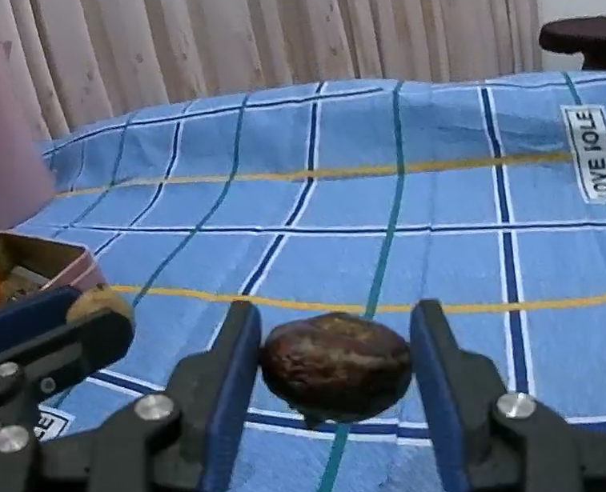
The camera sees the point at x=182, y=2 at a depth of 117.4cm.
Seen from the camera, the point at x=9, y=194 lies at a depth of 48.3cm.
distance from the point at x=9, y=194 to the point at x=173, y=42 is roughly 85.8cm
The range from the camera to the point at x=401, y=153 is 38.5cm.
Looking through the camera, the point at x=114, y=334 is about 15.1cm away.
